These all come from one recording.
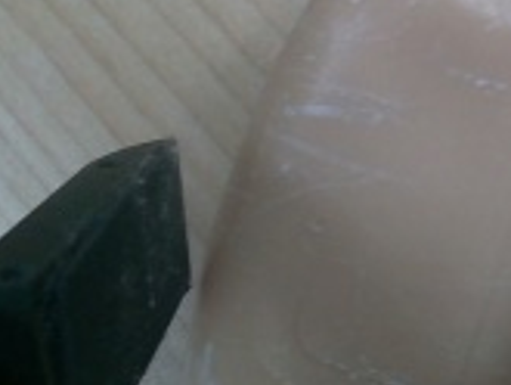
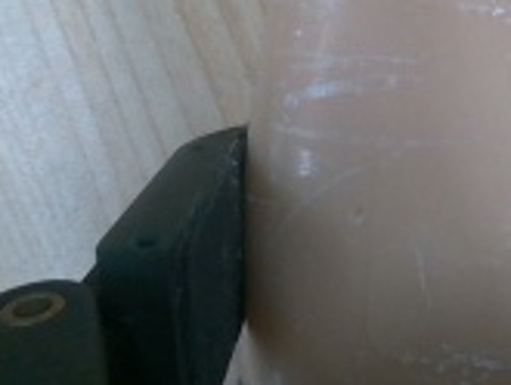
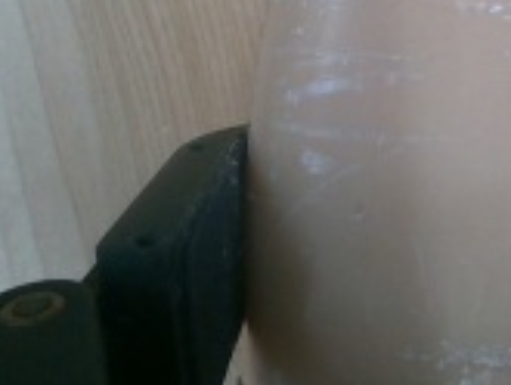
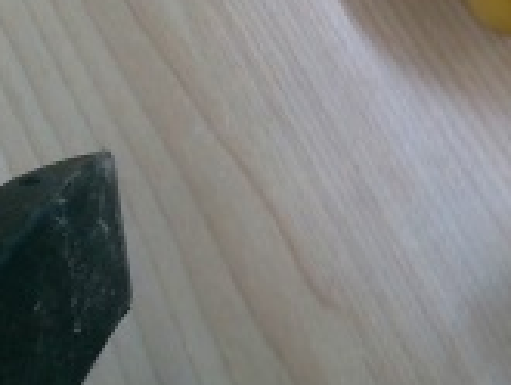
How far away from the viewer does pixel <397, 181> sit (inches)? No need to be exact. 7 inches
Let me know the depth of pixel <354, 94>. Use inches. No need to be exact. 7 inches
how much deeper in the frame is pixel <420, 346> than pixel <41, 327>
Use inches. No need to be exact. 3 inches
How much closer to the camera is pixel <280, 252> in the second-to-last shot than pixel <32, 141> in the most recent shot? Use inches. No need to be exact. 4 inches
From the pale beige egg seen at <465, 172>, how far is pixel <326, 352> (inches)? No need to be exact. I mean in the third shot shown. 1 inch
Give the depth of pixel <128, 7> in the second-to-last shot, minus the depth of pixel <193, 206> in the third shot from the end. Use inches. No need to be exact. 4 inches
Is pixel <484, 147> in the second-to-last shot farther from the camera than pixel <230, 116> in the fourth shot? no
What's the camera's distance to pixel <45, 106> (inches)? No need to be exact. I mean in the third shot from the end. 5 inches
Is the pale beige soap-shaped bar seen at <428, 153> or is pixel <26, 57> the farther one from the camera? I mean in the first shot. pixel <26, 57>
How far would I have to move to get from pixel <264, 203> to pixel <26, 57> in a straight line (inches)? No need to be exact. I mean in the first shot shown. 2 inches
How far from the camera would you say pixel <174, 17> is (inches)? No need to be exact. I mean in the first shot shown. 5 inches
